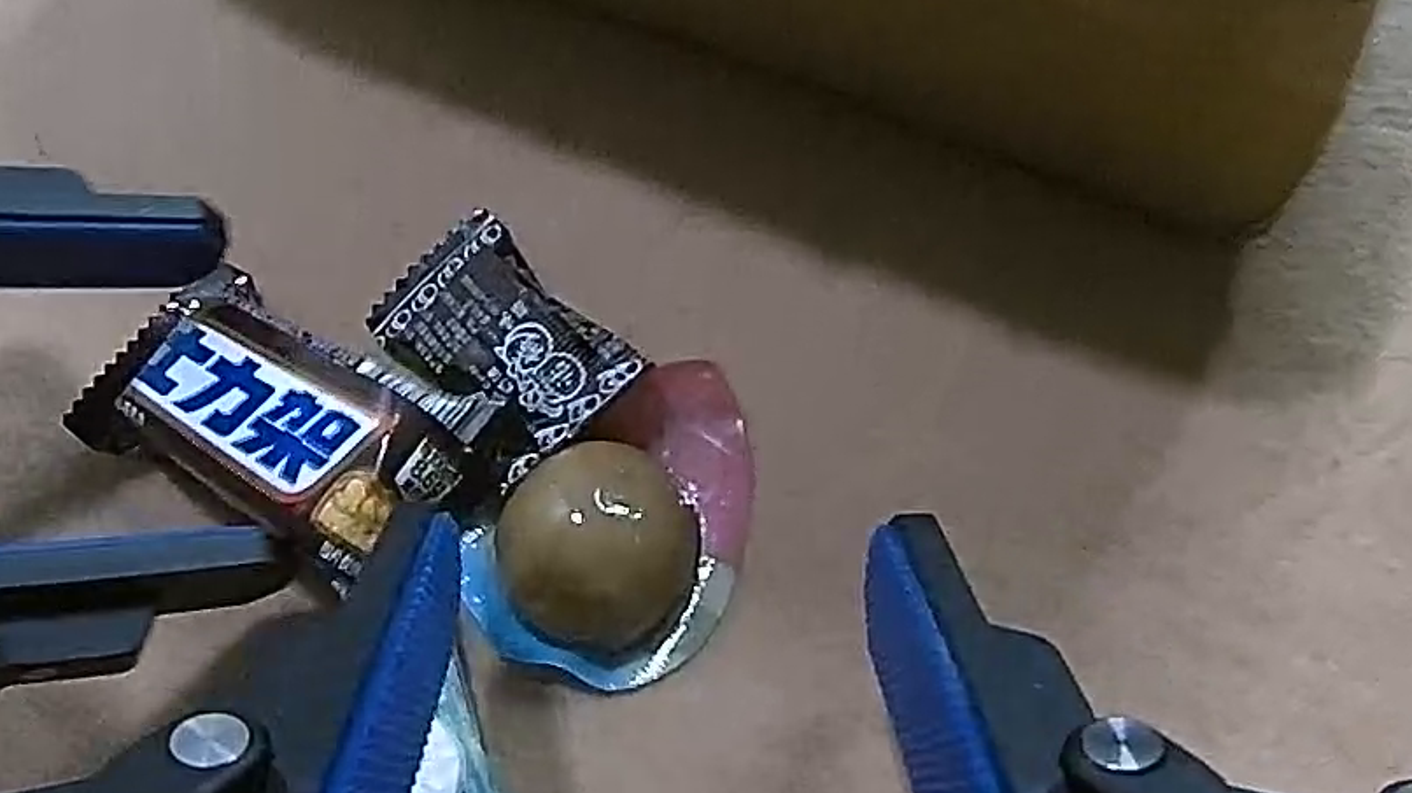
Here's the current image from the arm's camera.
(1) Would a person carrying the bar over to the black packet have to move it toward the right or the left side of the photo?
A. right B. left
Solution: A. right
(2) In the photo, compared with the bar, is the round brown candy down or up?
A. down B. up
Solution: A. down
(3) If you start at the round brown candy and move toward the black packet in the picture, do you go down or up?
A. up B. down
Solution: A. up
